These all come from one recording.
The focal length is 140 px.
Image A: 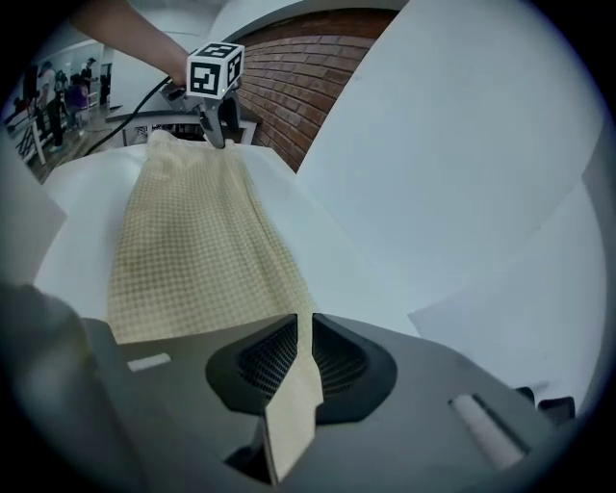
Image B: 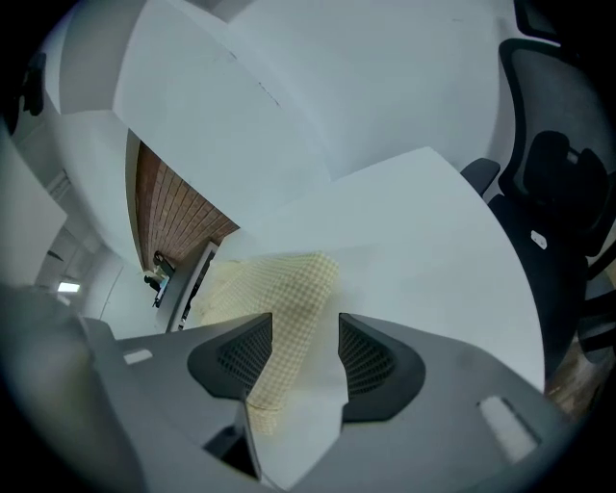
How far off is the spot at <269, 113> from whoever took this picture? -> 23.2cm
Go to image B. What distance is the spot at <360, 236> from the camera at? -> 20.3cm
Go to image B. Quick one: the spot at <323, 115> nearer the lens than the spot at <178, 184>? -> Yes
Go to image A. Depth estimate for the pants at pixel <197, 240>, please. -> 14.5cm
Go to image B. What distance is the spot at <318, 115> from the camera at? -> 28.4cm
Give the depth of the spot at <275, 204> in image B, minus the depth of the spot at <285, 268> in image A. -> 25.5cm
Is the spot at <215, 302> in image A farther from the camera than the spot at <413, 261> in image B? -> No
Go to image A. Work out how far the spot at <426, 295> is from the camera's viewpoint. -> 20.5cm
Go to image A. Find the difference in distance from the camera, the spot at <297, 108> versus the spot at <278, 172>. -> 18.0cm
